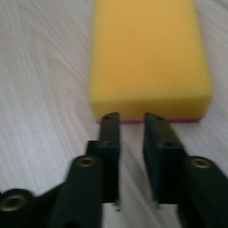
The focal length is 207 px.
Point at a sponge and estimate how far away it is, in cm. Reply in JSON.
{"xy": [149, 57], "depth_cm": 12.4}
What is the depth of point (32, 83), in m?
0.166
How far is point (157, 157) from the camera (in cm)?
7.3
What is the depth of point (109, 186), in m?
0.074
